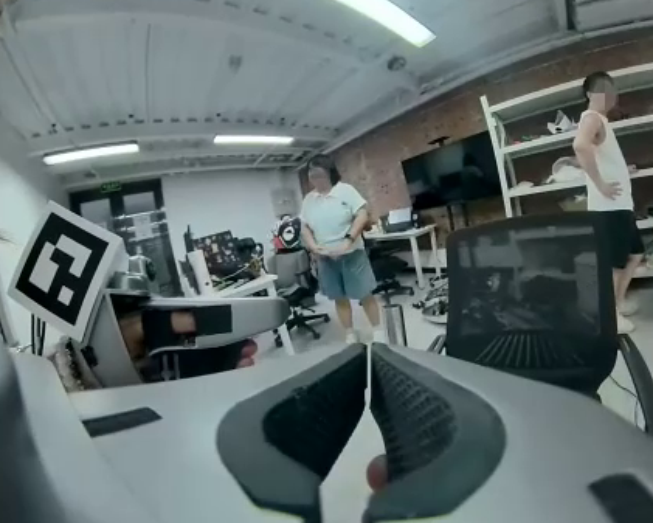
- straight-line distance the trash can at (394, 326) to the spot at pixel (396, 219) (m): 3.16
- depth of the spot at pixel (278, 191) (m): 5.66
- distance between the spot at pixel (304, 28) and the spot at pixel (483, 72) (m): 2.21
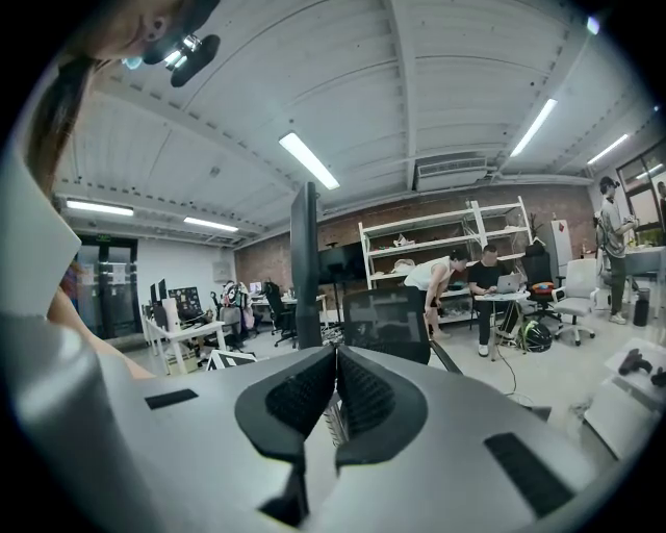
- straight-line distance the dark upright bar at (305, 260) to the spot at pixel (423, 315) (m): 0.87
- depth of the dark upright bar at (305, 260) (m): 0.24
- distance between the spot at pixel (300, 125) and the spot at pixel (340, 277) (m): 2.64
